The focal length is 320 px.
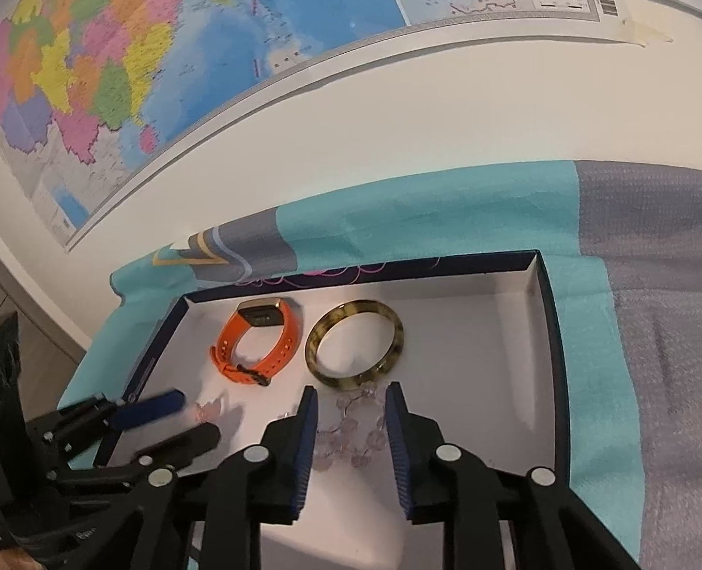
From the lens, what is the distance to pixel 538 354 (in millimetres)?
138

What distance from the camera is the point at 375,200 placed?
0.244 metres

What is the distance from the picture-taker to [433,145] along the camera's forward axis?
214mm

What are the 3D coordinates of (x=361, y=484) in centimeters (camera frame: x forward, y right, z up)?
(12.8, 0.5, -9.4)

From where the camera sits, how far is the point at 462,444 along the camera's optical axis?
4.91 inches

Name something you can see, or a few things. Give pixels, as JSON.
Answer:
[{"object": "crystal bracelet", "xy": [348, 435]}]

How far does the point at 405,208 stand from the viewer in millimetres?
236

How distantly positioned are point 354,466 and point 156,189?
14.31 inches

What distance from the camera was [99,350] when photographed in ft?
1.213

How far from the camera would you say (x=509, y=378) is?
138 mm

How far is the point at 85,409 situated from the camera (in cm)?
14.7

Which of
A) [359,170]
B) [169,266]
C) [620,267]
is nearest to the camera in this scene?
[620,267]

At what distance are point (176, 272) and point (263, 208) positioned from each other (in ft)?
0.601

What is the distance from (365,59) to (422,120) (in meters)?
0.060

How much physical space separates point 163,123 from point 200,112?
54mm

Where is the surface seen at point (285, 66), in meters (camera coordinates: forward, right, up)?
(0.195, -0.049, 0.167)

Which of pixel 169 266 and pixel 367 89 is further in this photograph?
pixel 169 266

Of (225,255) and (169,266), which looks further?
(169,266)
